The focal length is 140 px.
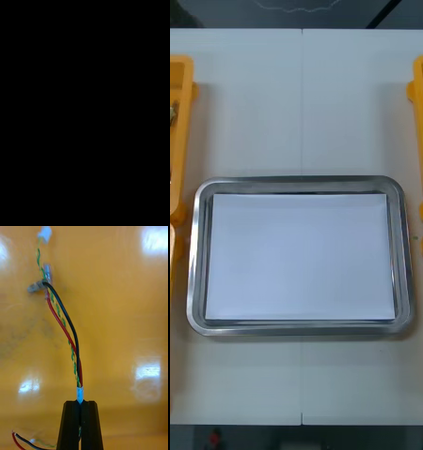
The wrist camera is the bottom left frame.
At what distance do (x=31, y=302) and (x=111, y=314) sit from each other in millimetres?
61

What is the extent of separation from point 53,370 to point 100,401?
0.057 m

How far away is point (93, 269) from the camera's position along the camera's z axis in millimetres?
96

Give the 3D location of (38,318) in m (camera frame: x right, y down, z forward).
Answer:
(-0.033, -0.015, 0.106)

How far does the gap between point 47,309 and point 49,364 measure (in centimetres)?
4.7

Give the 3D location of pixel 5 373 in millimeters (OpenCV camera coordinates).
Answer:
(-67, 31, 121)

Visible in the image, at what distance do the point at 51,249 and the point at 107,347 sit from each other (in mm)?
82

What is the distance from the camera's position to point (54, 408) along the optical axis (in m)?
0.136

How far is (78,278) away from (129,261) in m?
0.037

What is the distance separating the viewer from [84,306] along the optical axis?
0.104m

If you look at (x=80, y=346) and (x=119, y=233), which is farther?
(x=80, y=346)

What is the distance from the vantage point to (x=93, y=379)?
4.98 inches

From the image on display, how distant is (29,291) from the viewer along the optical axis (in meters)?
0.099

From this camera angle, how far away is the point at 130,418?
0.145 metres

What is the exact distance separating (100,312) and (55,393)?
86 millimetres

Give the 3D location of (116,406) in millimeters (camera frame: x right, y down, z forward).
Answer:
(36, 70, 139)

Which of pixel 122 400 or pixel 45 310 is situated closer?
pixel 45 310

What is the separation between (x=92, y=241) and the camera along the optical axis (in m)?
0.090

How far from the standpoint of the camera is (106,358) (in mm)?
120

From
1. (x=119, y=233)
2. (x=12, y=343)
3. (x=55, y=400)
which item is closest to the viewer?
(x=119, y=233)

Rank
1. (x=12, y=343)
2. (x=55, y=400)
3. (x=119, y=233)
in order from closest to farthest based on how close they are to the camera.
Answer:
(x=119, y=233) < (x=12, y=343) < (x=55, y=400)

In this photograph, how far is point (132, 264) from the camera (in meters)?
0.095
